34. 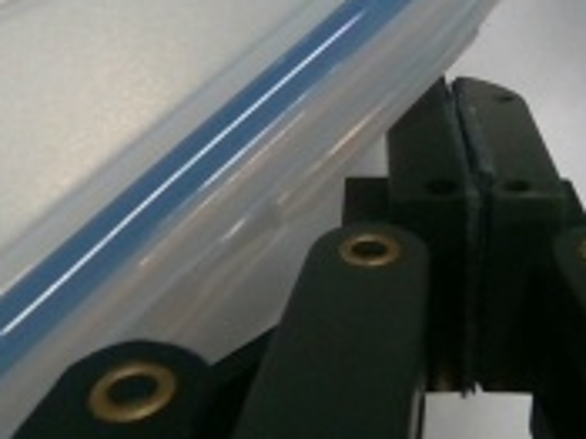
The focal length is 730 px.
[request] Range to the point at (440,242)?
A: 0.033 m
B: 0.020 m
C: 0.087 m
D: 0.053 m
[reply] C: 0.087 m
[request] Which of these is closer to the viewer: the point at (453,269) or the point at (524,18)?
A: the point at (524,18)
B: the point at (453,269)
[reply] B: the point at (453,269)
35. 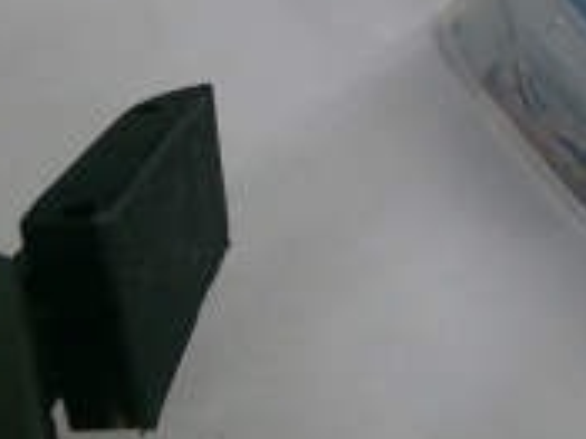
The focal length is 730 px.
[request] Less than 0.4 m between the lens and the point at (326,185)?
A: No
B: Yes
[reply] B: Yes
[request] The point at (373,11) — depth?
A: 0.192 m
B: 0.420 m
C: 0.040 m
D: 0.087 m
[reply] A: 0.192 m
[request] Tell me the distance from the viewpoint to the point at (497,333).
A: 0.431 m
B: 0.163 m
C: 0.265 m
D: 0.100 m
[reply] B: 0.163 m
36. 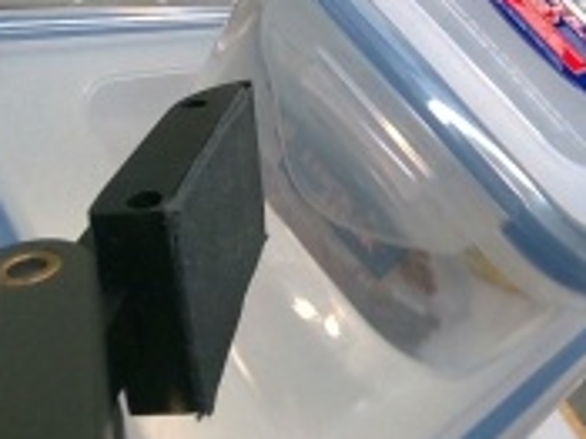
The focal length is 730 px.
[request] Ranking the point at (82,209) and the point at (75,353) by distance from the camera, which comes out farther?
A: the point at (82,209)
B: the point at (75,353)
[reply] A: the point at (82,209)
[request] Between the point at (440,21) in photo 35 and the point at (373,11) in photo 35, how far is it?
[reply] 0.021 m
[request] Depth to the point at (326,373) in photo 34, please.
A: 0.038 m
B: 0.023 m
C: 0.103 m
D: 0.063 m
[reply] D: 0.063 m
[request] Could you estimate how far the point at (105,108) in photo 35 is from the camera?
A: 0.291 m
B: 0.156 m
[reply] B: 0.156 m
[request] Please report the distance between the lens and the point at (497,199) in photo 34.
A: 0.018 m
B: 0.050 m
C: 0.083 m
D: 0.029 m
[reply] C: 0.083 m
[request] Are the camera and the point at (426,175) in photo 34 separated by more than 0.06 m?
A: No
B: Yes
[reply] B: Yes
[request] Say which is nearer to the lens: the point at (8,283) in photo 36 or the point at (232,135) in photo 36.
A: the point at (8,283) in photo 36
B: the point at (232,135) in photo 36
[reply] A: the point at (8,283) in photo 36
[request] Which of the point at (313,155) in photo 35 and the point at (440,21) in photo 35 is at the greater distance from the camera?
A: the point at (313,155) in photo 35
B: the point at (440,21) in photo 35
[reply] B: the point at (440,21) in photo 35
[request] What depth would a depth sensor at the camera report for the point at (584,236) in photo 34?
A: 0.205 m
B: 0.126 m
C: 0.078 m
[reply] C: 0.078 m
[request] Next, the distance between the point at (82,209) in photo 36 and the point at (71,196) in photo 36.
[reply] 0.003 m
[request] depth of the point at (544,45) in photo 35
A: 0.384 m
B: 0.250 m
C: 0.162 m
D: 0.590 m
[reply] C: 0.162 m
